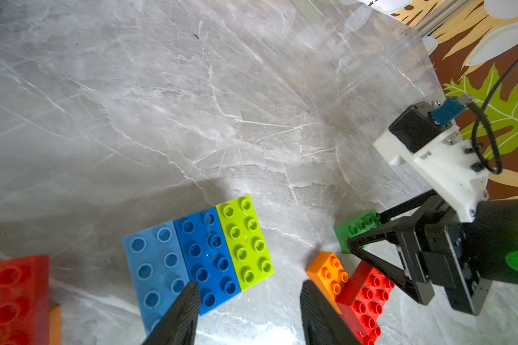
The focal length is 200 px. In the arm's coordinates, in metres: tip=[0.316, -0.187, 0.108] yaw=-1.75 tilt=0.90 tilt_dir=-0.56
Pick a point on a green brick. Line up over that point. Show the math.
Green brick: pixel (238, 216)
Spot straight below the gripper: (215, 280)
Error right in the picture ≈ 0.016 m
Error up in the picture ≈ 0.044 m
Picture right, in the arm's axes = (cos(yaw), sin(yaw)) = (cos(-1.75), sin(-1.75)) = (-0.178, -0.984)
Picture up, in the arm's axes = (-sin(yaw), cos(yaw)) = (0.984, -0.178)
Move = error right × picture right + error up × picture up = 0.016 × (-0.178, -0.984) + 0.044 × (0.984, -0.178) = (0.040, -0.024) m
New position = tip + move = (0.316, -0.187) + (0.040, -0.024) = (0.356, -0.211) m
Length of the move = √(0.040² + (-0.024)²) = 0.047 m
Lined up before moving (within 0.02 m)? 0.047 ≥ 0.02, so no
